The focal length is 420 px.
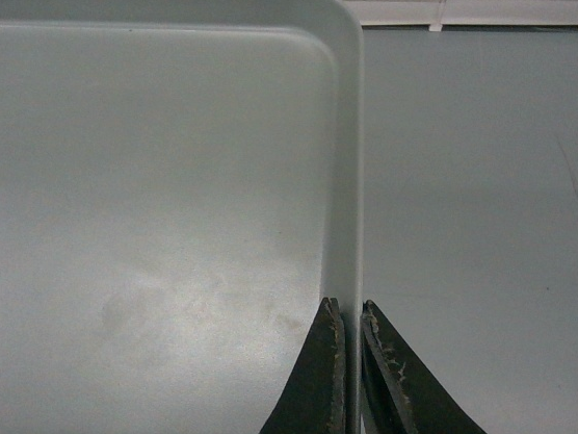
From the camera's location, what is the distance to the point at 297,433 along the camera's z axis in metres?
0.062

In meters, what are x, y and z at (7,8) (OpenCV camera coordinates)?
(-0.106, -0.079, 0.162)

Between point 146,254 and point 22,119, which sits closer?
point 146,254

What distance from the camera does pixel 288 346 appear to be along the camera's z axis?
10.3cm

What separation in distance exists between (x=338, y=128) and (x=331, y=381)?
8.5 cm

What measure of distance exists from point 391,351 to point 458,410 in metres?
0.016

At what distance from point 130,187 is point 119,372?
5.3cm

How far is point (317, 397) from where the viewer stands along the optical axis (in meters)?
0.068

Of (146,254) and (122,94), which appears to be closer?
(146,254)

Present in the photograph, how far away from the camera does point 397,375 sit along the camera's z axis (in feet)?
0.238

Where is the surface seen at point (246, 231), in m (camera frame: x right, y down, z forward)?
(-0.012, 0.004, 0.119)

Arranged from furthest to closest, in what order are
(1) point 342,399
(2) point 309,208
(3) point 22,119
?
(3) point 22,119
(2) point 309,208
(1) point 342,399

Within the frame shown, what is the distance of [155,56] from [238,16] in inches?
1.34

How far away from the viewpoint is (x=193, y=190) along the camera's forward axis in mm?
127

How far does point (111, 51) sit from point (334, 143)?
9.2 cm

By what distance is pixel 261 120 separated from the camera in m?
0.140

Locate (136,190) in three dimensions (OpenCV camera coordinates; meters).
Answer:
(-0.046, -0.008, 0.128)

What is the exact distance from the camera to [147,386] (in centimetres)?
10.1

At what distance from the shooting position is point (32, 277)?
0.116m

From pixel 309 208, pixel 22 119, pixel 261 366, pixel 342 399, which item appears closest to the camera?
pixel 342 399

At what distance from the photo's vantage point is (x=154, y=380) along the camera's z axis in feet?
0.335

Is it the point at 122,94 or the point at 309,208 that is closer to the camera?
the point at 309,208
